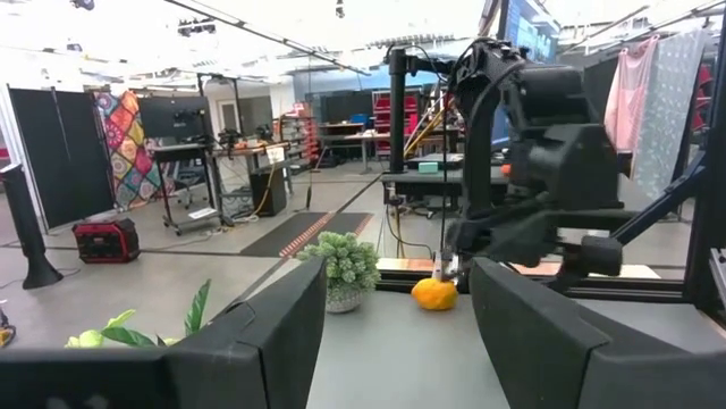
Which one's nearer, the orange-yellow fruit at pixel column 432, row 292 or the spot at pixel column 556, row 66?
the spot at pixel column 556, row 66
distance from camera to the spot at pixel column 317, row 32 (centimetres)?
477 cm
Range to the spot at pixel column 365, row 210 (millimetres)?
4155 mm
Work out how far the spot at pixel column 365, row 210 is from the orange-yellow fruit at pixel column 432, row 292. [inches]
139 in
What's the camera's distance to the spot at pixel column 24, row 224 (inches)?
108 in
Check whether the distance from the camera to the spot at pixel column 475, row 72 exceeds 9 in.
yep
